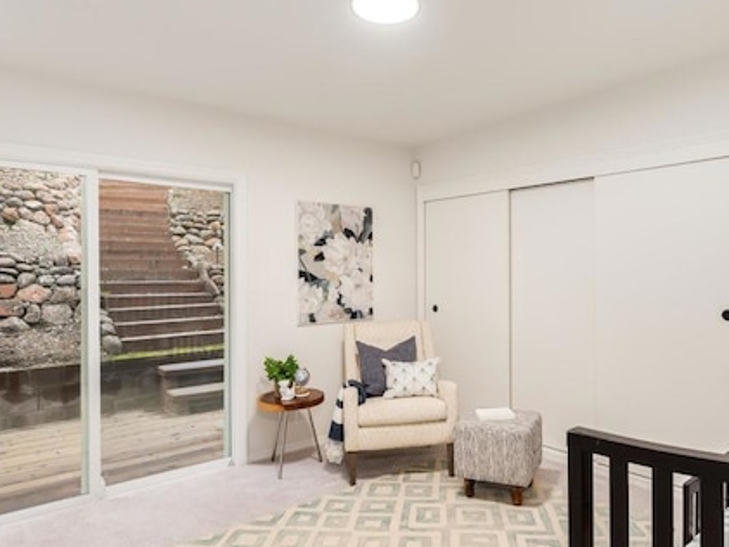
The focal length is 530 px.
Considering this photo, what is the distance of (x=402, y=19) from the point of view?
2.25m

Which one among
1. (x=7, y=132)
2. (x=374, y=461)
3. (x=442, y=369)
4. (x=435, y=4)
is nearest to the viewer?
(x=435, y=4)

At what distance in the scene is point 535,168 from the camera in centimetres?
357

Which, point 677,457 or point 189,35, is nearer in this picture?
point 677,457

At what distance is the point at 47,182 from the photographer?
3183 millimetres

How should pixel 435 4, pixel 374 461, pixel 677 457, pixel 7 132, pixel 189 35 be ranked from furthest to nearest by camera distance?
pixel 374 461, pixel 7 132, pixel 189 35, pixel 435 4, pixel 677 457

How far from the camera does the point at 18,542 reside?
2.77m

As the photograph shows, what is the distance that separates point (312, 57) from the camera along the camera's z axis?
9.06ft

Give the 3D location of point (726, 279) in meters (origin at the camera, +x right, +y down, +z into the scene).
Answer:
(1.90, 0.03, 2.58)

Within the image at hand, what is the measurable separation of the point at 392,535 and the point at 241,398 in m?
1.57

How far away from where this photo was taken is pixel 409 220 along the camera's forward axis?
15.0ft

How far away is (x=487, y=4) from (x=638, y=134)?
1.41m

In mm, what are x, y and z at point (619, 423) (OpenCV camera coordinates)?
(1570, 922, 3093)

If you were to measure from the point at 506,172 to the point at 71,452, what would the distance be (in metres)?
3.29

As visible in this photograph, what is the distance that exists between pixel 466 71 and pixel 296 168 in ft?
5.13

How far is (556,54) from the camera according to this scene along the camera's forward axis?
2630 mm

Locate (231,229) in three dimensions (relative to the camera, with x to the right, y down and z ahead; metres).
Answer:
(-0.89, -0.30, 3.76)

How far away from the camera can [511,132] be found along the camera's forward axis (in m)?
3.75

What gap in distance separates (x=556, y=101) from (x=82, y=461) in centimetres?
364

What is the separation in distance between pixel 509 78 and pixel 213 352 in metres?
2.60

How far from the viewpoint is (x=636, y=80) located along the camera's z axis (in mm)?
2960

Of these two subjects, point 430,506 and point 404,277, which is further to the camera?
point 404,277
